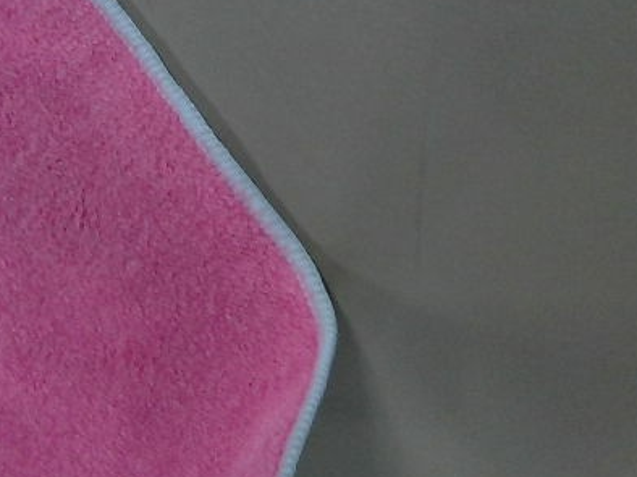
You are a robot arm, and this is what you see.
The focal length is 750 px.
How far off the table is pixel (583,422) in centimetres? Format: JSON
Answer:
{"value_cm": 0.0}
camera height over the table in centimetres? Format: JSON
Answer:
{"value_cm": 21.7}
